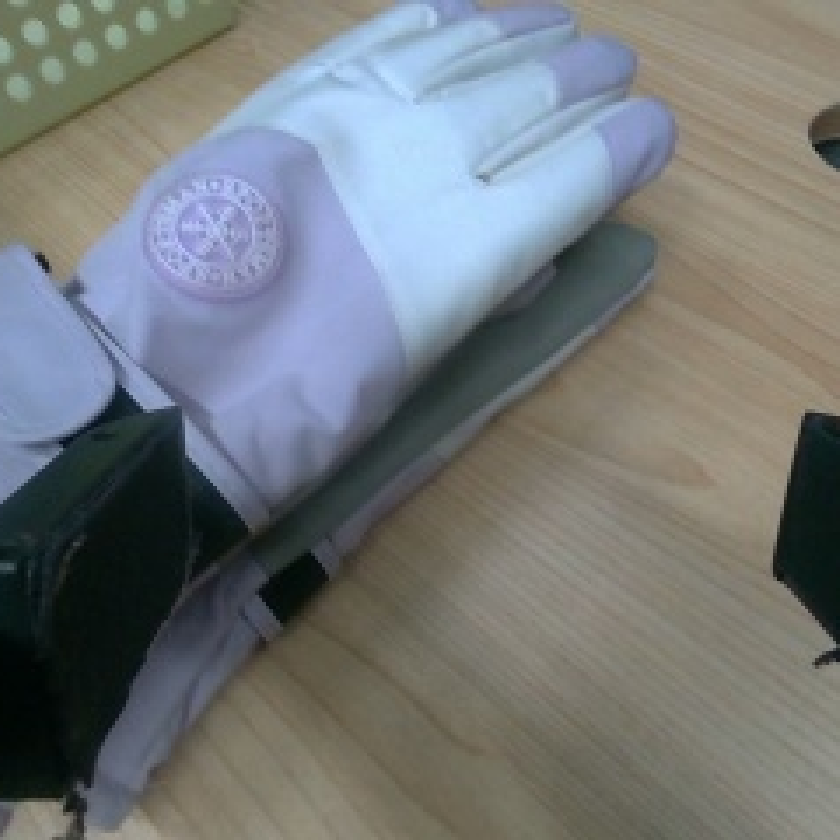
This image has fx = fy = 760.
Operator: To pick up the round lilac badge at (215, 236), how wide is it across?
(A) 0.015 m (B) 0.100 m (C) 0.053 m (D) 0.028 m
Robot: (D)
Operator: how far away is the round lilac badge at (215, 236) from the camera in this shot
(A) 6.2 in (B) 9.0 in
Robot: (A)
